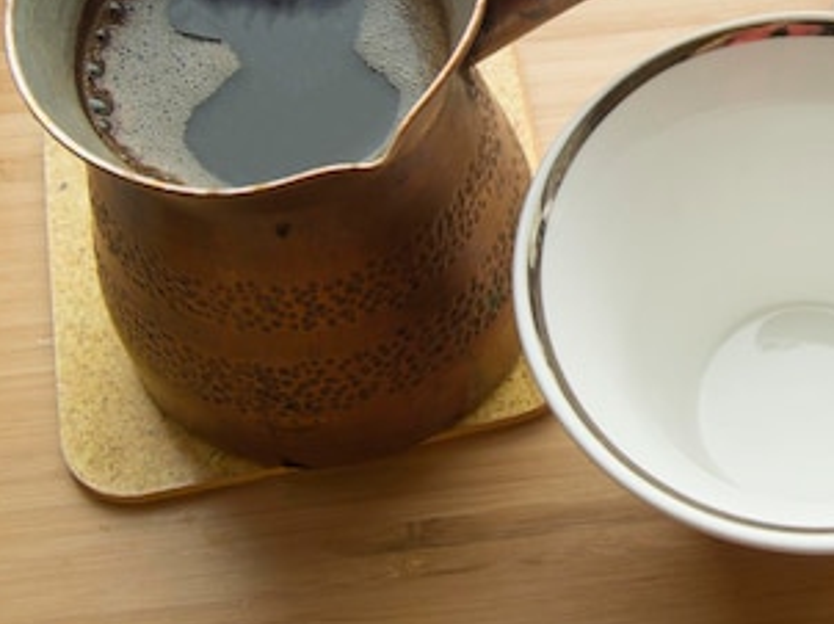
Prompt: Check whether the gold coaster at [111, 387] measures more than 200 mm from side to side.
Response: No.

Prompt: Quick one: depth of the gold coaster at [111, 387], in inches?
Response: Around 18.9 in.

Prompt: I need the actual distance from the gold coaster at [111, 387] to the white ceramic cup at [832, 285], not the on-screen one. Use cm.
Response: Around 13.1 cm.

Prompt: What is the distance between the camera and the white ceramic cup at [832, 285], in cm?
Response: Around 48.4 cm.

